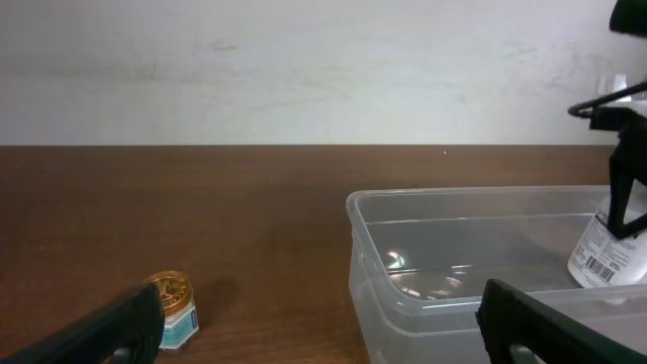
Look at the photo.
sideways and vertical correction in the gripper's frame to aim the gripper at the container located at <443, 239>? 4.7 inches right, 4.9 inches down.
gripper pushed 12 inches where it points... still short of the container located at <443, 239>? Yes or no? No.
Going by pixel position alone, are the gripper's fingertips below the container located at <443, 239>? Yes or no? Yes.
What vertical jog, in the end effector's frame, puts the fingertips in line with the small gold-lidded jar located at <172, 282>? 4.2 inches down.
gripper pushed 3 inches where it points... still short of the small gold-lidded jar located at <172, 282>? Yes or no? Yes.
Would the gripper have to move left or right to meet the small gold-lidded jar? left
